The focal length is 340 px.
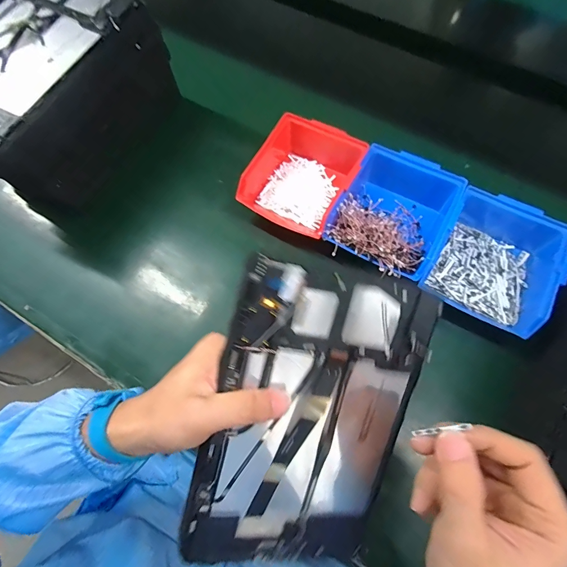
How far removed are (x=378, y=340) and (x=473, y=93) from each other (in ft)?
3.150

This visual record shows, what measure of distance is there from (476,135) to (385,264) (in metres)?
0.836

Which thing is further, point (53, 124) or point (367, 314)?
point (53, 124)

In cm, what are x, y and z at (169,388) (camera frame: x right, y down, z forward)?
(-8.2, 7.5, 24.7)

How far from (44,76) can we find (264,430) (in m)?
0.412

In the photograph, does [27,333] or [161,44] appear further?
[27,333]

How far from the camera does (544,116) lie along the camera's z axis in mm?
866

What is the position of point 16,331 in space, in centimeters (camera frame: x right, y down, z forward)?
(-61.4, 10.9, 79.2)

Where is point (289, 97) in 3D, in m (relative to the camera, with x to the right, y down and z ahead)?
(0.012, -0.375, 0.693)

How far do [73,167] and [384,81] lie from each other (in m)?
0.842

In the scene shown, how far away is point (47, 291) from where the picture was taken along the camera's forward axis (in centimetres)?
42.8

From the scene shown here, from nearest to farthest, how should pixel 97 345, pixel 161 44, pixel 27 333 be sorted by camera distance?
pixel 97 345 < pixel 161 44 < pixel 27 333

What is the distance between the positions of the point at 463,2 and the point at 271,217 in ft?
3.364

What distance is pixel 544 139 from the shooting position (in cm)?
89.3

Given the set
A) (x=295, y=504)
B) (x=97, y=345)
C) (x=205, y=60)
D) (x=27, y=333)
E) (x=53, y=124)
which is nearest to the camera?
(x=295, y=504)

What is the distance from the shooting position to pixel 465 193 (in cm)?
39.3

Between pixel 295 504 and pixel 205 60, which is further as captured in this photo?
pixel 205 60

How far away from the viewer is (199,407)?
0.728 feet

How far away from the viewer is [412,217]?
1.444 feet

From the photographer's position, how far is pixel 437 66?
893 millimetres

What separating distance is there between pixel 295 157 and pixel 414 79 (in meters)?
0.658

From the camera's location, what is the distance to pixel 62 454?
0.845ft

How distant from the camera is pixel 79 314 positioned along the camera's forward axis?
419mm
